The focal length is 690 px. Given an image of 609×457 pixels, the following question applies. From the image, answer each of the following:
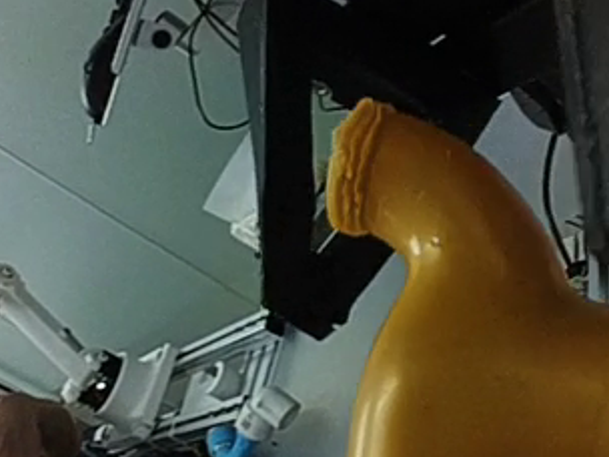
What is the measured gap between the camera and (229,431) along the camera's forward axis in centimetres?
72.0

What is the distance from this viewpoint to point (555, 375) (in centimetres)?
7.3

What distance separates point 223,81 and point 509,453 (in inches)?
32.81

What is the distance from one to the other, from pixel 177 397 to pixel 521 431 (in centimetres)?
90.7

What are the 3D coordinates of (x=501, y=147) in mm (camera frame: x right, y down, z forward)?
(194, -82, 663)

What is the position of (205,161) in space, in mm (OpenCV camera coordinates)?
(-219, -149, 1513)

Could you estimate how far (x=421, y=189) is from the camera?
0.088 metres

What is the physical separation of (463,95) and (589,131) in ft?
0.343

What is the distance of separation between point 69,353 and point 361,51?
0.872 meters

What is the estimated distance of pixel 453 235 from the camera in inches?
3.29

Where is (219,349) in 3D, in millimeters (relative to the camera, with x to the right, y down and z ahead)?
(-113, 158, 893)

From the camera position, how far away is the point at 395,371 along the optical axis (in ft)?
0.256

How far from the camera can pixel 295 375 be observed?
737 mm

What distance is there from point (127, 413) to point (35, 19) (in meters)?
0.801

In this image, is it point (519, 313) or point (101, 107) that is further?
point (101, 107)

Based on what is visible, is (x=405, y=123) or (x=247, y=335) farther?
(x=247, y=335)

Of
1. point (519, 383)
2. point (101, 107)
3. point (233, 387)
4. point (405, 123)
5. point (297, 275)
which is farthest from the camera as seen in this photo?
point (233, 387)

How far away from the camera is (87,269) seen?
1.934 meters

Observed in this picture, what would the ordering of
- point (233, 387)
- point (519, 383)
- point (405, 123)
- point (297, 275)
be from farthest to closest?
point (233, 387) > point (297, 275) > point (405, 123) > point (519, 383)

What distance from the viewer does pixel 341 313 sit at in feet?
0.461

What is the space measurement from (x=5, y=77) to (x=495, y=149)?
114.8 centimetres

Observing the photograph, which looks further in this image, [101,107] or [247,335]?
[247,335]

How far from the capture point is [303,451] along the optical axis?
64.4 cm
